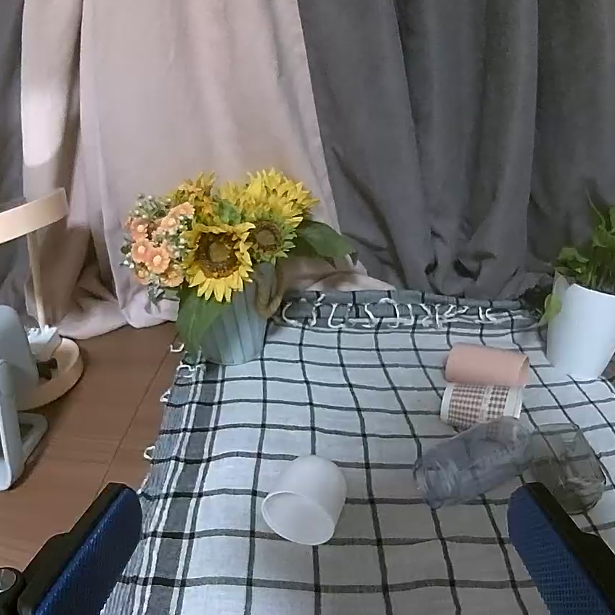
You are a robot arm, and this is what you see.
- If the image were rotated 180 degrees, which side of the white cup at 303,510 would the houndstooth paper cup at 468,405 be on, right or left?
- left
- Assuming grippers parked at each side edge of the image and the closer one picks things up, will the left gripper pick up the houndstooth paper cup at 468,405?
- no
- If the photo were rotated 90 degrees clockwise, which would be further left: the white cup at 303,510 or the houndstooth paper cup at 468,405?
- the white cup
